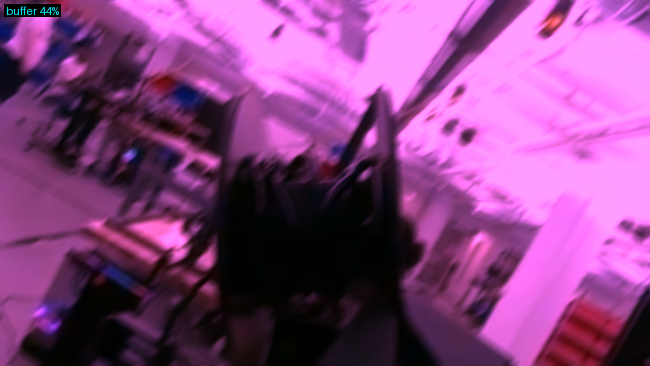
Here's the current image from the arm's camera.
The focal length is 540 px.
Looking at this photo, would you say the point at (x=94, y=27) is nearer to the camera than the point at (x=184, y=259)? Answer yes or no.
no

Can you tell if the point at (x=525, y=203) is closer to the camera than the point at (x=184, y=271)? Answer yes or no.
no

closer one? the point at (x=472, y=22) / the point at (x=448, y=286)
the point at (x=472, y=22)

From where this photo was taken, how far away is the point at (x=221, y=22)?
5.74 metres

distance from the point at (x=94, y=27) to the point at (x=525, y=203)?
4.71 metres

